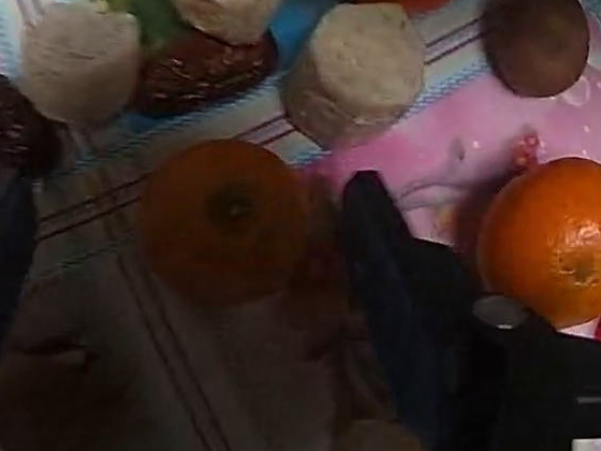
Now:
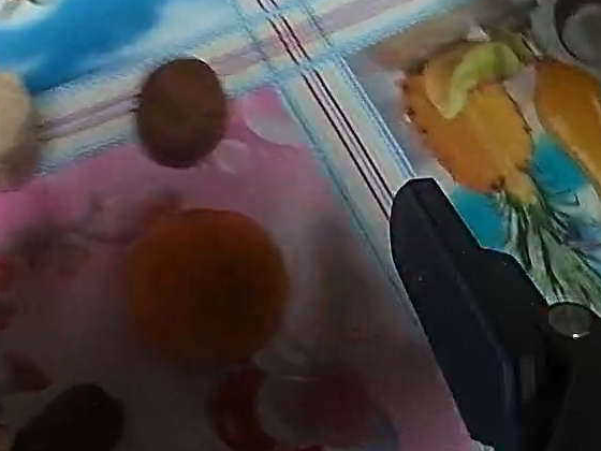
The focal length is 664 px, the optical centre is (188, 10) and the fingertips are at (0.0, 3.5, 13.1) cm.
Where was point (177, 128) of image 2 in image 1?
[552, 59]
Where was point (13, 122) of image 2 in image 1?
[414, 65]
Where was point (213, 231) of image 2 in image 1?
[573, 168]
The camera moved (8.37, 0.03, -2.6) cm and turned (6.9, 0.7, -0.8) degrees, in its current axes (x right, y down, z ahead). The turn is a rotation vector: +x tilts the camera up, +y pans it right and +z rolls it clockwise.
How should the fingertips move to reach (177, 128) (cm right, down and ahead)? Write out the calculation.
In image 1: (552, 59)
Lens distortion: too large to triangulate
Estimated depth ≈ 15.7 cm
Right of the camera = (x - centre x) × depth / focal length = (177 - 188) × 15.7 / 664 = -0.3 cm
Down from the camera = (y - centre y) × depth / focal length = (128 - 10) × 15.7 / 664 = 2.8 cm
Offset = (right, down, depth) - fingertips = (-0.3, 2.8, 15.7) - (0.0, 3.5, 13.1) = (-0.3, -0.7, 2.6) cm
Between the fingers? no
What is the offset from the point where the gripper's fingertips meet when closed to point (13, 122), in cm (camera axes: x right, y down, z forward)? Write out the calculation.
In image 1: (414, 65)
Lens distortion: small
Without the rotation = (414, 65) rotated by (-6.9, -0.7, 0.8) degrees = (408, 149)
Shift in x = 408 - 13 = 395 px
Pixels from centre = 408 - 188 = 220 px
Depth = (focal length × move right - pixels from centre × move ahead) / shift = (664 × 8.37 - 220 × (-2.6)) / 395 = (5557.68 - (-572)) / 395 = 6129.68 / 395 = 15.5 cm
Right of the camera = (x - centre x) × depth / focal length = (13 - 188) × 15.5 / 664 = -4.1 cm
Down from the camera = (y - centre y) × depth / focal length = (122 - 10) × 15.5 / 664 = 2.6 cm
Offset = (right, down, depth) - fingertips = (-4.1, 2.6, 15.5) - (0.0, 3.5, 13.1) = (-4.1, -0.9, 2.4) cm
Between the fingers? no
